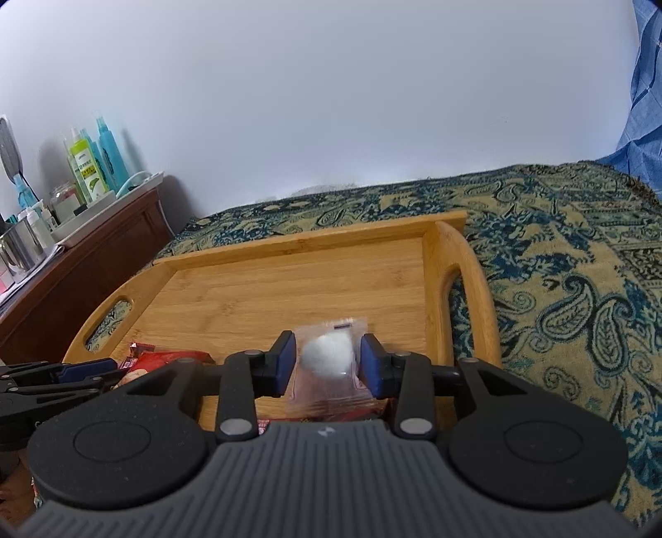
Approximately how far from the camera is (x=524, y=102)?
1.248 ft

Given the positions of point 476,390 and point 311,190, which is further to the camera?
point 311,190

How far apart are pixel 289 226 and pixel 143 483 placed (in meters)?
0.376

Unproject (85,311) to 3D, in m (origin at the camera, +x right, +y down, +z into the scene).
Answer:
(-0.411, 0.081, 0.399)

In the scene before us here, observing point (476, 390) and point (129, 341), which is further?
point (129, 341)

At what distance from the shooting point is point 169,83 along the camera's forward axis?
1.608 ft

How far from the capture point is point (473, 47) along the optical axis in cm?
35.5

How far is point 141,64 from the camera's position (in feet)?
1.533

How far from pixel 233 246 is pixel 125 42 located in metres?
0.592

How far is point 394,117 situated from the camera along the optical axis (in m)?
0.459

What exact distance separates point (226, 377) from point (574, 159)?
2.014 ft

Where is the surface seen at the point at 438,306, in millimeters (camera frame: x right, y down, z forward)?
(70, 27, 185)

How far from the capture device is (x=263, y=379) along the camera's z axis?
3.57 inches

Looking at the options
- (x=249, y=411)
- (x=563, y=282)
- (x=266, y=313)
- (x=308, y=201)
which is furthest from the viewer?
(x=308, y=201)

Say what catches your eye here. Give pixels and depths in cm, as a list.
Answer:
- white sweet (327, 360): 14.1 cm

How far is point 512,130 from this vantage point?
415 mm

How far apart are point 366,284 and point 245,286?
11.9 centimetres

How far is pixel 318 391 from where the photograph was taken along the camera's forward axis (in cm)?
13.6
